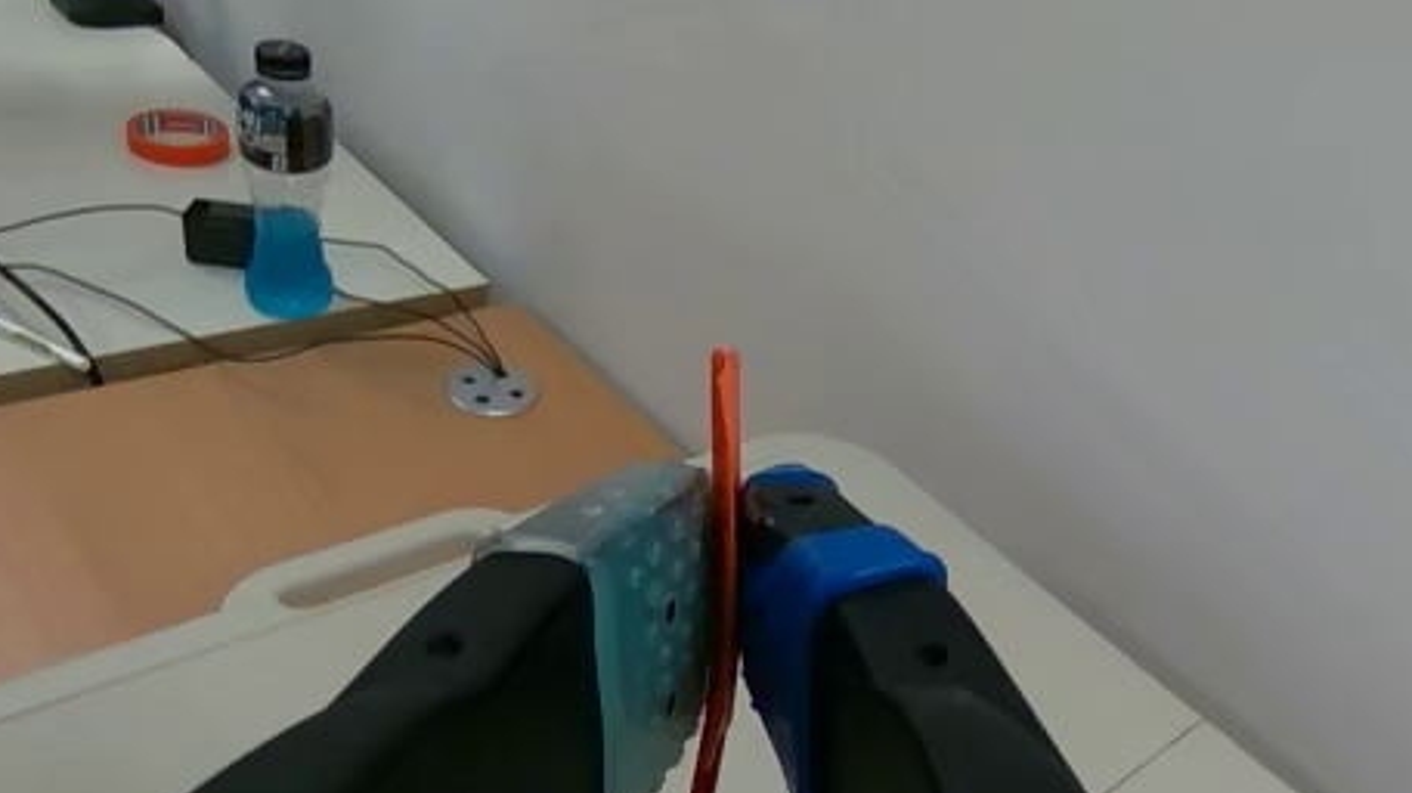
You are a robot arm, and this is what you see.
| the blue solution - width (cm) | 6 |
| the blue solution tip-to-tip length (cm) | 9 |
